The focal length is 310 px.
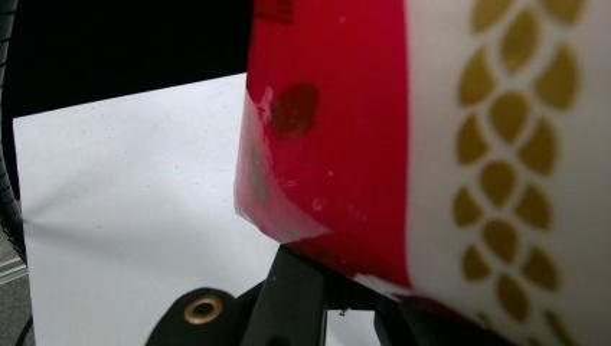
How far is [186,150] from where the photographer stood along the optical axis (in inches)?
10.76

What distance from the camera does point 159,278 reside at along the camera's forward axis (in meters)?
0.17

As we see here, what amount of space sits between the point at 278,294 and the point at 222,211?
16.1 centimetres

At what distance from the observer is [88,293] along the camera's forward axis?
166mm

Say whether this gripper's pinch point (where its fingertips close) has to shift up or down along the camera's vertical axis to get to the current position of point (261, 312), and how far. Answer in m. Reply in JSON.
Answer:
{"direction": "down", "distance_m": 0.020}

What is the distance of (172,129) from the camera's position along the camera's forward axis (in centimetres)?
30.0

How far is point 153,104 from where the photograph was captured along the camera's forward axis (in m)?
0.34

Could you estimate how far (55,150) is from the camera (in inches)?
10.58

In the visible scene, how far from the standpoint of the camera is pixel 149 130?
11.72 inches

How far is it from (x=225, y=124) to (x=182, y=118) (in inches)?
1.88

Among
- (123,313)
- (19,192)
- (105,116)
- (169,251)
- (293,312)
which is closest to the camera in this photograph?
(293,312)

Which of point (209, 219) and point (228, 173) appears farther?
point (228, 173)

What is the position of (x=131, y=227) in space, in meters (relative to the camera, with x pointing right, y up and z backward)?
(-0.113, -0.036, -0.204)

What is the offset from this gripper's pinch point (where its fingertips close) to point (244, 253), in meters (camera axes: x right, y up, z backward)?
(-0.045, -0.042, -0.077)

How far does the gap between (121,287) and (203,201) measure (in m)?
0.07

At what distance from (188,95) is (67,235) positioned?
0.681 feet

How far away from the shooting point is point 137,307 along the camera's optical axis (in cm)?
16.0

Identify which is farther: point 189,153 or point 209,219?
point 189,153

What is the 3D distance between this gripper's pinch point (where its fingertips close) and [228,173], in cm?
15.4

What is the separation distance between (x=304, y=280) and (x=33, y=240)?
212 mm

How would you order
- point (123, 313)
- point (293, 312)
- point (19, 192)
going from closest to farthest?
point (293, 312)
point (123, 313)
point (19, 192)

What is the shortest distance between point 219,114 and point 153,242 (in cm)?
16.8

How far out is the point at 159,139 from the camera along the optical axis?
28.6cm

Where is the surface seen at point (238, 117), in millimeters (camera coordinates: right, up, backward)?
(-68, 57, -321)

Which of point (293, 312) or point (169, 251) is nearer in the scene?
point (293, 312)

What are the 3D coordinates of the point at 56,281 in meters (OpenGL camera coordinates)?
(-0.137, -0.060, -0.171)

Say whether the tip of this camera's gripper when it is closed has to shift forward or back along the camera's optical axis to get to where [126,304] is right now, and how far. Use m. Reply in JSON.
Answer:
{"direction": "forward", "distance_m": 0.049}
